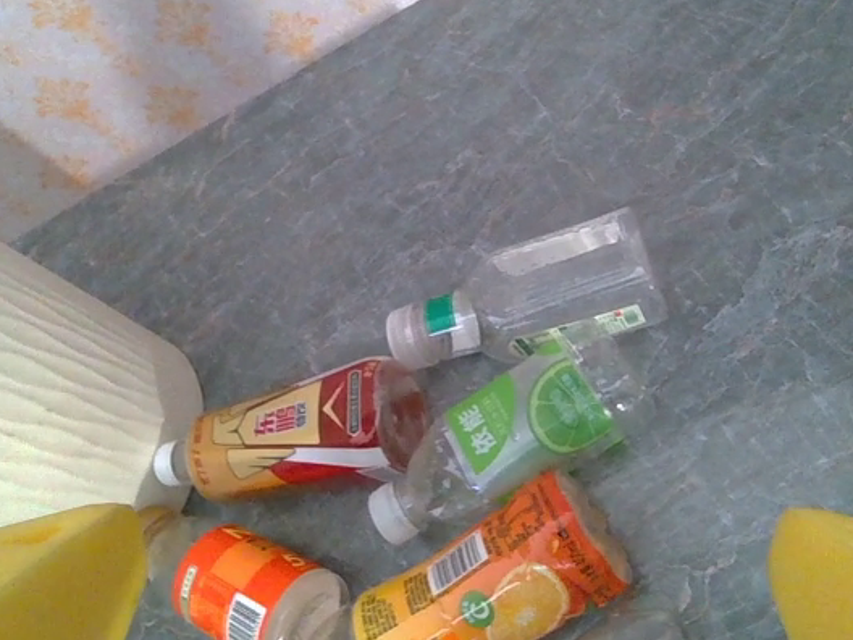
**Question:** Tell me how far into the scene the lime-green label bottle near (533,430) sits, measured from the camera.
**Answer:** 31.4 cm.

**Question:** What's the approach-axis offset to the orange juice bottle near (491,585) from the fingertips?
**Answer:** 13.2 cm.

**Question:** how far sideways is the orange juice bottle near (491,585) from the tool tip
**Answer:** 1.6 cm right.

**Question:** Gripper needs to go left or right to reach the red-and-yellow bottle near (296,430)?
**Answer:** Left.

**Question:** Distance from the jaw tips to the red-and-yellow bottle near (296,430) along the approach axis?
**Answer:** 22.2 cm.

